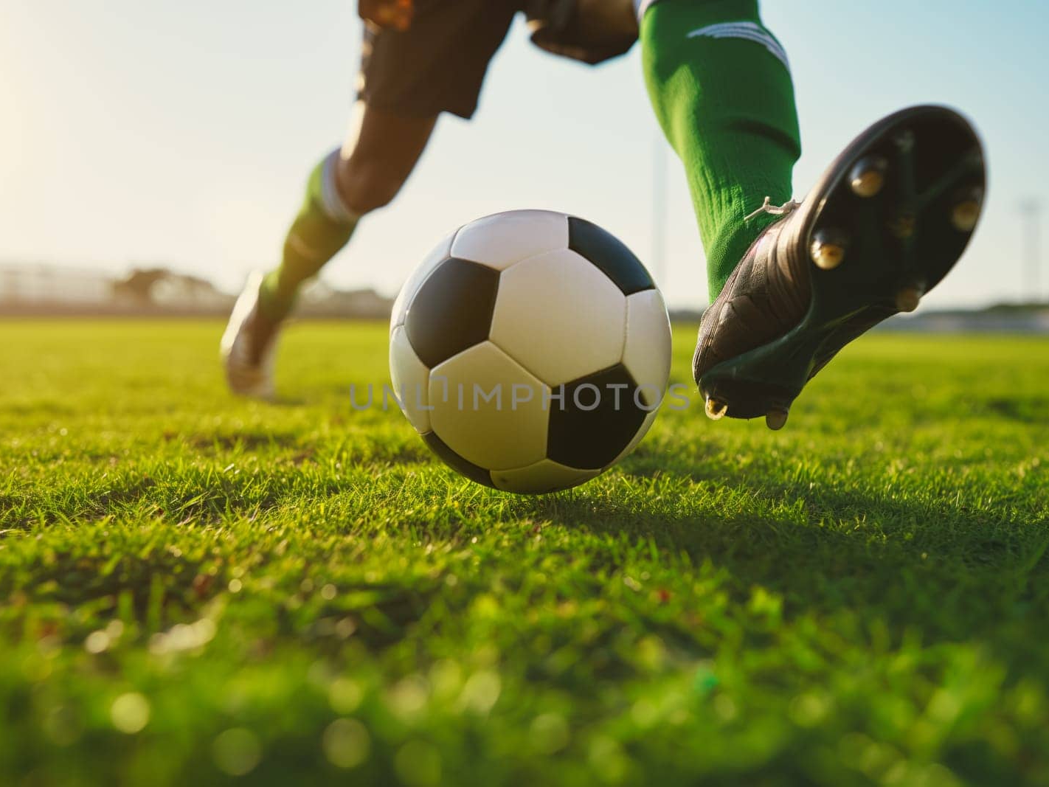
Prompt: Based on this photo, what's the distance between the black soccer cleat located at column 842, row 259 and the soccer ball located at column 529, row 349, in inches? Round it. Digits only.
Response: 9

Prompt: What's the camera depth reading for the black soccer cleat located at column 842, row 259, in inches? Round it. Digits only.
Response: 23

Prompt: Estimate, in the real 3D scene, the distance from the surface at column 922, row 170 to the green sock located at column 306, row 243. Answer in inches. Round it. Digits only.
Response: 35

